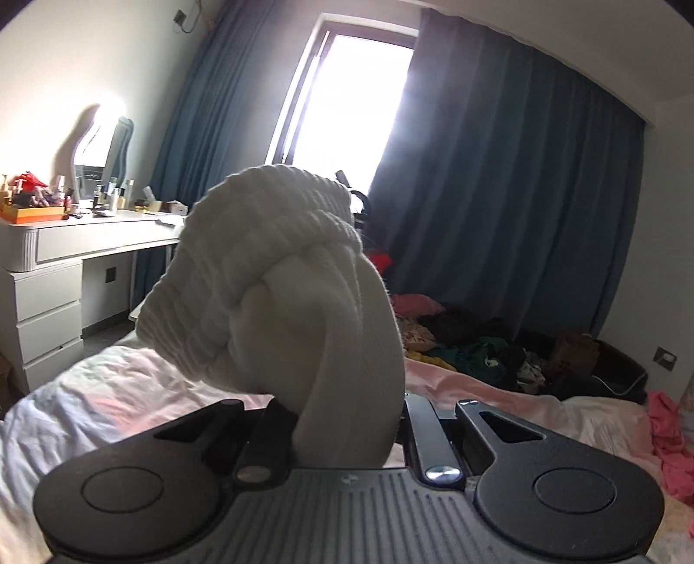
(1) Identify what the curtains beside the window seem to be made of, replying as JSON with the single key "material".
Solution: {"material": "fabric"}
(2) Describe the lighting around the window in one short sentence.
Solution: Bright daylight makes the window look washed out and overexposed.
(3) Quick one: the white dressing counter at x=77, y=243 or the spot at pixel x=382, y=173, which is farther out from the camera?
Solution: My answer is the spot at pixel x=382, y=173.
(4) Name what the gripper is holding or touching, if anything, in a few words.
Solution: A bunched white ribbed fabric item
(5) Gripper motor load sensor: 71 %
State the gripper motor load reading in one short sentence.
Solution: The gripper motor load is 71 %.
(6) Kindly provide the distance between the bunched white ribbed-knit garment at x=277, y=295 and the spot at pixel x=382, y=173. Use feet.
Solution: Estimated: 5.8 ft.
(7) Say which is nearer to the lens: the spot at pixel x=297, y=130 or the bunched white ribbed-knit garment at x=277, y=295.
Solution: The bunched white ribbed-knit garment at x=277, y=295 is closer.
